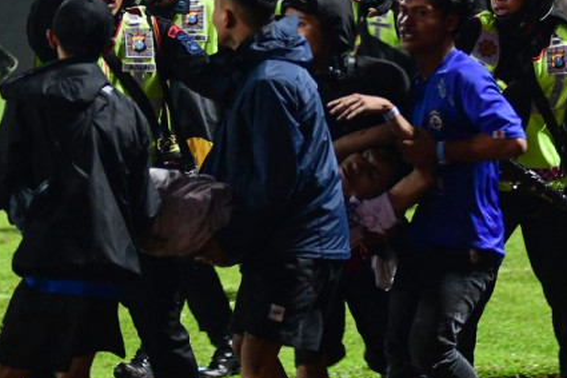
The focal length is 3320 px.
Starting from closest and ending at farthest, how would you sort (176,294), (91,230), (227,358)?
(91,230)
(176,294)
(227,358)

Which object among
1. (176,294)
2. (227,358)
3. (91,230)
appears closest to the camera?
(91,230)

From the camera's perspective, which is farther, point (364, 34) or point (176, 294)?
point (364, 34)

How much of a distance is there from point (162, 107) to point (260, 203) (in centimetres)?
308

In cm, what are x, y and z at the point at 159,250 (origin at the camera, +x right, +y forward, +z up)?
(-42, 1119, -21)

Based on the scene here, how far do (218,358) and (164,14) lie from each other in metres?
1.93

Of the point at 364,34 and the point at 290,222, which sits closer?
the point at 290,222

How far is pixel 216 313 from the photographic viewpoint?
1617 centimetres

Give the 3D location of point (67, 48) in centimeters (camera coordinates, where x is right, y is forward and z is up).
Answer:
(-71, 1088, 46)

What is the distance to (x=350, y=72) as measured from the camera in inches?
488

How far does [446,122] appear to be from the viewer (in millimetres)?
11843

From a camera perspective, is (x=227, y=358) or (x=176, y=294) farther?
(x=227, y=358)

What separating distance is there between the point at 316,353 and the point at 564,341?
213 cm

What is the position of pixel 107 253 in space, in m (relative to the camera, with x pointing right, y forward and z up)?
(-0.56, 10.50, -0.20)

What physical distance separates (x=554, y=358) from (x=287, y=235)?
20.7ft

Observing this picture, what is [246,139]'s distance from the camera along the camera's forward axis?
36.7ft

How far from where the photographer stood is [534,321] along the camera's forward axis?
1937 centimetres

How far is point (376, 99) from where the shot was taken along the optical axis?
38.2ft

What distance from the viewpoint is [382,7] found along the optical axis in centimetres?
1819

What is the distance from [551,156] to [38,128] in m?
3.77

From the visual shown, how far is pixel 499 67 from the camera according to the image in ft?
45.8

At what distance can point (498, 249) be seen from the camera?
1204 cm

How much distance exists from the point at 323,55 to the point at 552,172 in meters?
2.01
